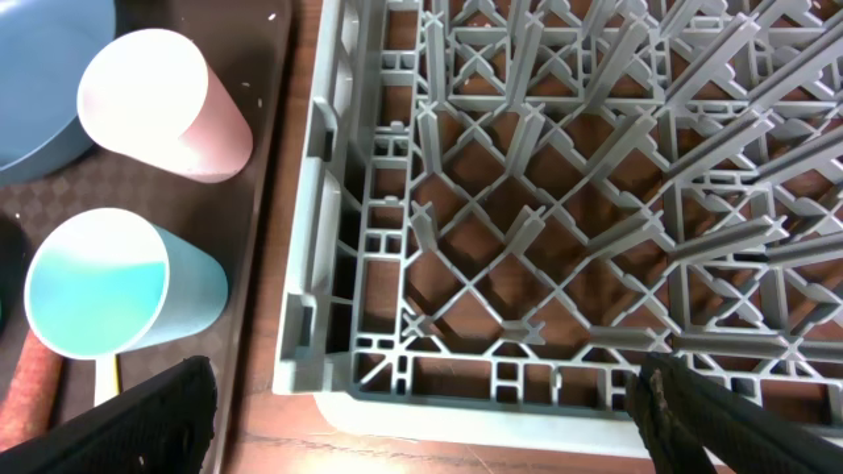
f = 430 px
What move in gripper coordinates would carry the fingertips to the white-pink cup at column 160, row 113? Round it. left by 16 centimeters / up by 3 centimeters / forward by 19 centimeters
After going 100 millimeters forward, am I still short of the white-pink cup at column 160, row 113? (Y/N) Y
